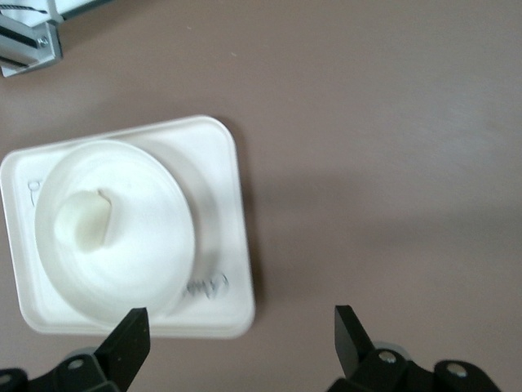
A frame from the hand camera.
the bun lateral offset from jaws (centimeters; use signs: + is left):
18.2
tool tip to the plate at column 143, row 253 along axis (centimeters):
17.7
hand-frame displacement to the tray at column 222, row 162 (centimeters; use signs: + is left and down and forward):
(2.8, -7.6, 15.6)
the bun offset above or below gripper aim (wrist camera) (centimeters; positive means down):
-1.3
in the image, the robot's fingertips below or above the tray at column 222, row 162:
below
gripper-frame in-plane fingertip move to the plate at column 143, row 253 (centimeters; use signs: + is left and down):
(11.7, 2.2)
